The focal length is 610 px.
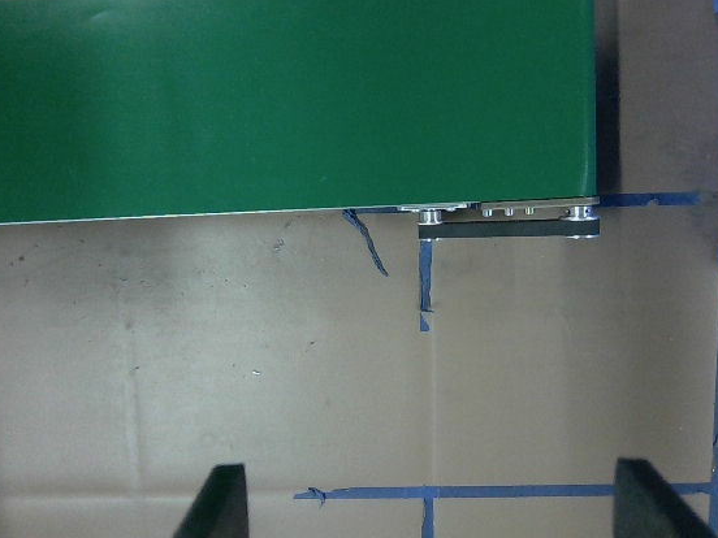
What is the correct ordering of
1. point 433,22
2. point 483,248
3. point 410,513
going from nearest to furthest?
point 433,22 → point 483,248 → point 410,513

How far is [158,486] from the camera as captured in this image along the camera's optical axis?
0.519 m

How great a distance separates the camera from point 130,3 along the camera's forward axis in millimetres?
399

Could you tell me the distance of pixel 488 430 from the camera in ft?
1.623

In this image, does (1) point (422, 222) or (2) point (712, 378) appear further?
(2) point (712, 378)

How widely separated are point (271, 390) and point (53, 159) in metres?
0.236

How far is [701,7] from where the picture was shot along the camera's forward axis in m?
0.440

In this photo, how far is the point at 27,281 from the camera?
50.2cm

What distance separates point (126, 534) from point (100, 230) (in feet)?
0.852

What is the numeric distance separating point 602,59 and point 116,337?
443mm

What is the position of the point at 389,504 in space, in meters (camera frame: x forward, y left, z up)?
(0.508, -0.026, -0.197)

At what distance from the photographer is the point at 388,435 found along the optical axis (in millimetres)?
501

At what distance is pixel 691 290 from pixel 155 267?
428 mm

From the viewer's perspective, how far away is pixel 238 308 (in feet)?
1.622

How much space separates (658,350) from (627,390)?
4.1cm

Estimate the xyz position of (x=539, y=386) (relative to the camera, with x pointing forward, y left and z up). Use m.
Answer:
(0.487, -0.146, -0.096)

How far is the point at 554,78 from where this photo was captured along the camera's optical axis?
38.8 cm

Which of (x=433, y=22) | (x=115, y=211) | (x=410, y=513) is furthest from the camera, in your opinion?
(x=410, y=513)

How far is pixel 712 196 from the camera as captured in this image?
45.9 cm

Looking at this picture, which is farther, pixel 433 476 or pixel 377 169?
pixel 433 476

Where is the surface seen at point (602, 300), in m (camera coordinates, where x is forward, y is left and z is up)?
(0.475, -0.194, -0.025)

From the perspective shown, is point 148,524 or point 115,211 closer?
point 115,211

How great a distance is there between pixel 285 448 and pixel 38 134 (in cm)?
30.2
